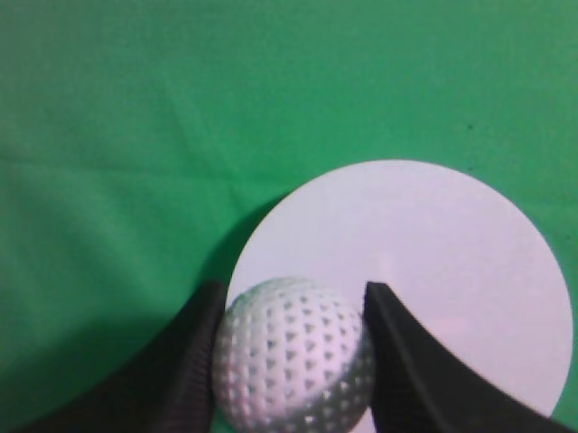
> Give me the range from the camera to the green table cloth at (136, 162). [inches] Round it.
The depth of the green table cloth at (136, 162) is 8 in.
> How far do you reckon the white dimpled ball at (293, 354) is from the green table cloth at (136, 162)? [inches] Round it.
Going straight from the white dimpled ball at (293, 354) to the green table cloth at (136, 162) covers 6 in.
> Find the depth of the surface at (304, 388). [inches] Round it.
From the lens, the surface at (304, 388) is about 3 in away.
